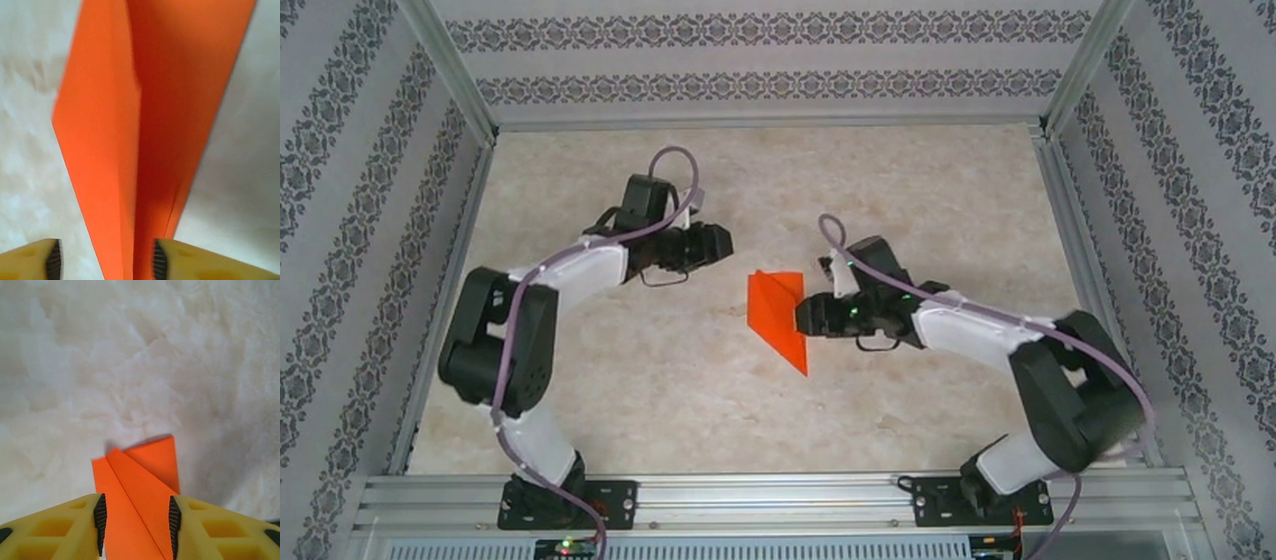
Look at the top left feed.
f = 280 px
Query: The pointed paper seen at [155, 82]: offset from the fingertips, in the hand frame? Use a full sentence.
Result: Relative to the gripper's fingertips, the pointed paper seen at [155, 82] is positioned 1.0 in right, 1.7 in up and 2.7 in forward.
